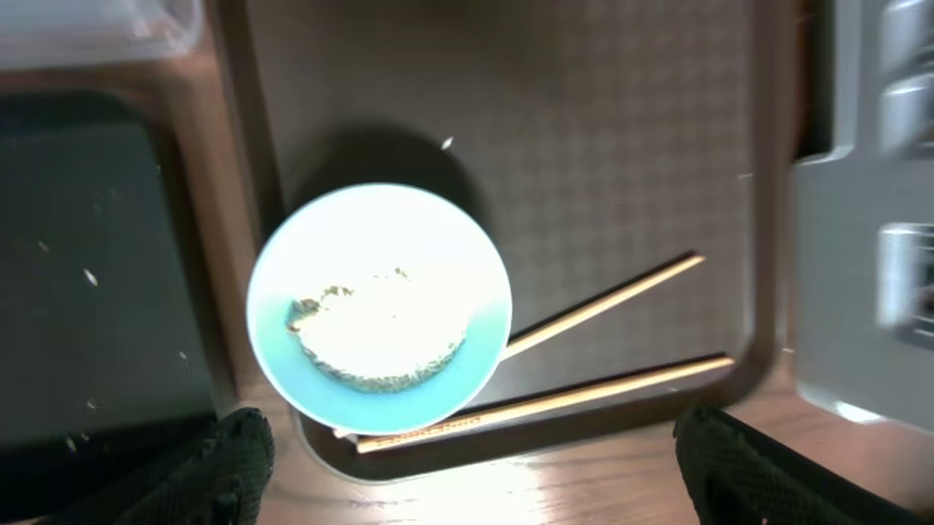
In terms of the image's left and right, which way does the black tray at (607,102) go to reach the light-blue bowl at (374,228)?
left
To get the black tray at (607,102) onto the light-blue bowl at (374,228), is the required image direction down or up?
down
